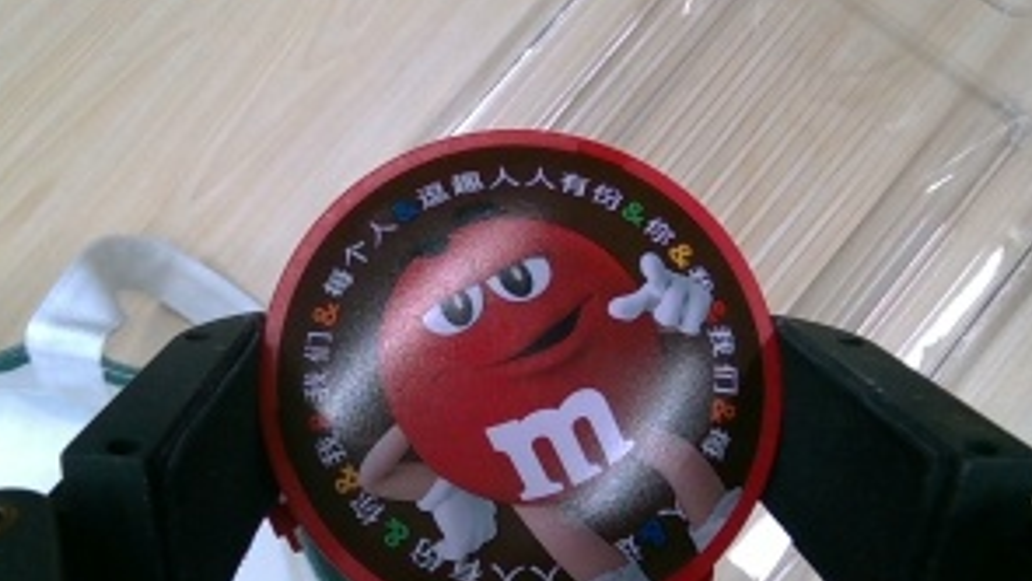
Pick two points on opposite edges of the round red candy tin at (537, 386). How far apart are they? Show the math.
True span ≈ 6.4 cm
Edge pixels: (264, 386), (778, 386)
Span in pixels = 778 − 264 = 514 px
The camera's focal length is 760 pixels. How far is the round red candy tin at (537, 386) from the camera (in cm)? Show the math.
Distance = focal length × true span / span in pixels = 760 × 6.4 / 514 = 9.5 cm
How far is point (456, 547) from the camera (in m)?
0.09
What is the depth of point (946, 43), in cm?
30.6
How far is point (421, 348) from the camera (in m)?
0.09
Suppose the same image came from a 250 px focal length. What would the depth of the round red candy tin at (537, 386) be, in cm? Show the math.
Distance = focal length × true span / span in pixels = 250 × 6.4 / 514 = 3.1 cm
